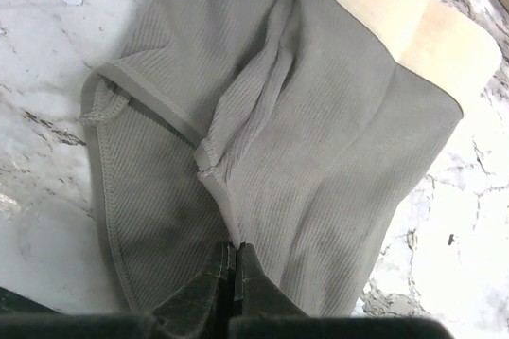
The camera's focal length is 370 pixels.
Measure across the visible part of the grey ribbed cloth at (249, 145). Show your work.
Actual span ≈ 17.3 cm
Endpoints: (88, 145), (443, 145)
Span in the image = 443 − 88 = 355 px
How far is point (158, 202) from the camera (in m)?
0.165
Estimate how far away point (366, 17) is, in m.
0.169
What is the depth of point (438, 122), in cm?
18.6
